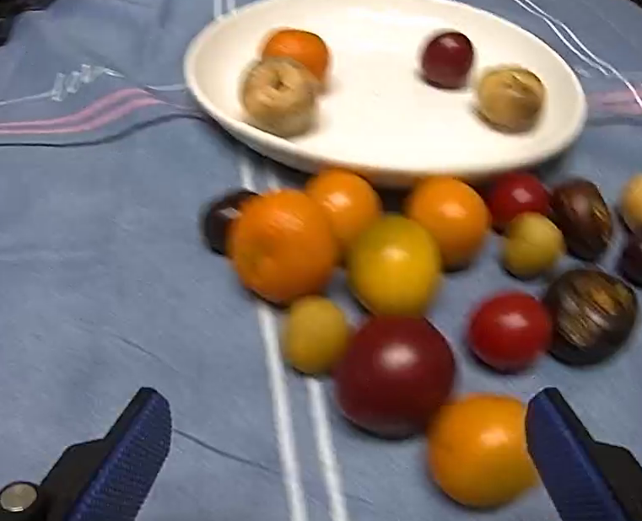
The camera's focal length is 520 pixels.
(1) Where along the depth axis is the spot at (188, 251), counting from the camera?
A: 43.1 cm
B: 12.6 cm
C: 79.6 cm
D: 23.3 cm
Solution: D
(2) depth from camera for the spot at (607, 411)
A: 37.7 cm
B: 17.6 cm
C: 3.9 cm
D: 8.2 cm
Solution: B
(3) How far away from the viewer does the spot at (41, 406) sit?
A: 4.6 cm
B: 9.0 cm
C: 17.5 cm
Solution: C
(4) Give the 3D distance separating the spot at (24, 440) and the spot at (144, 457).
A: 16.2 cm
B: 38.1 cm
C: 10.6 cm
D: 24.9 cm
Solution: C
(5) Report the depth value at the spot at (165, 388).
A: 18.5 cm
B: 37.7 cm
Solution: A
